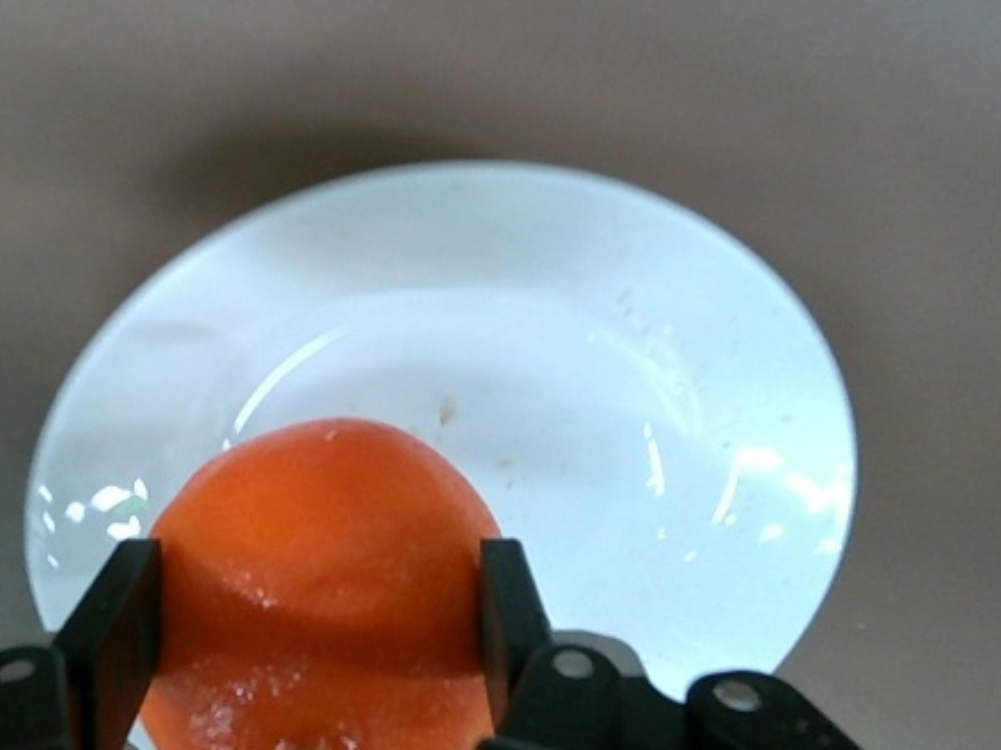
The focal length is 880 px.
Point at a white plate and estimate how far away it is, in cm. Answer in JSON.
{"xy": [631, 387], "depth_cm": 26.0}
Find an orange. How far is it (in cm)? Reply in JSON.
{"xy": [317, 653], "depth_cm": 14.6}
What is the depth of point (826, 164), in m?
0.245
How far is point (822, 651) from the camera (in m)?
0.319
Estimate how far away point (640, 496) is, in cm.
27.4
